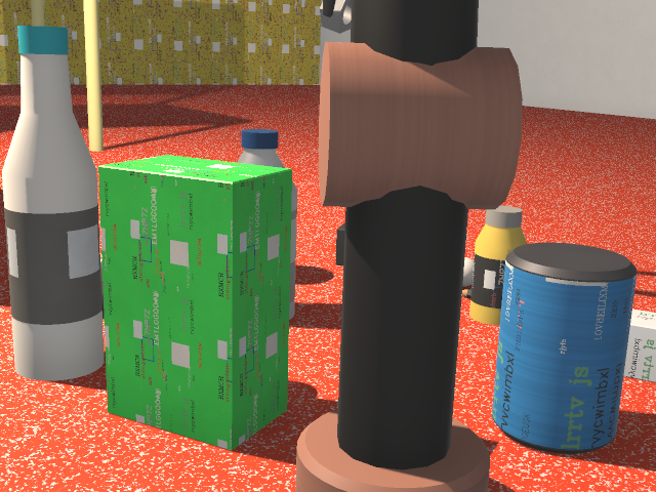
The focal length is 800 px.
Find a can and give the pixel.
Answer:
(563, 345)

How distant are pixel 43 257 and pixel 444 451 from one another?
0.290 metres

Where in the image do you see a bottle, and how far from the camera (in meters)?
(492, 261), 0.666 meters

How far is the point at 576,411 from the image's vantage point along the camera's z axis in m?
0.452

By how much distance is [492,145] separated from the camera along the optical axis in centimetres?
32.8

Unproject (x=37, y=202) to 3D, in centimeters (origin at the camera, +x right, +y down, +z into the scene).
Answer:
(-18.5, -2.8, 50.8)

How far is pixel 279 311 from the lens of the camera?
47.8 centimetres

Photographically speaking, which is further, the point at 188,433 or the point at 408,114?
the point at 188,433

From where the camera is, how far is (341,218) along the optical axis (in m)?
1.076

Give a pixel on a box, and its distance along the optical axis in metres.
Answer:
[196, 294], 0.442 metres

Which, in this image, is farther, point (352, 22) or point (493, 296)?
point (493, 296)

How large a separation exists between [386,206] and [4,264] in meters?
0.583

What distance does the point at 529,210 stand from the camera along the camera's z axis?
1174 mm

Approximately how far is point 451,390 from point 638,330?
0.247 m

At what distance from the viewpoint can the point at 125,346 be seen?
0.475 meters

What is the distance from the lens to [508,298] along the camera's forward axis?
46.6cm

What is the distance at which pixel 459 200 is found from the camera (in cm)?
34.8

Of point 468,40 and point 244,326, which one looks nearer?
point 468,40

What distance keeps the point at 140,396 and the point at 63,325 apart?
0.092m

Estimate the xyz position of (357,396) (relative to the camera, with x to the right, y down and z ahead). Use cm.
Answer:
(1.4, 7.0, 37.1)
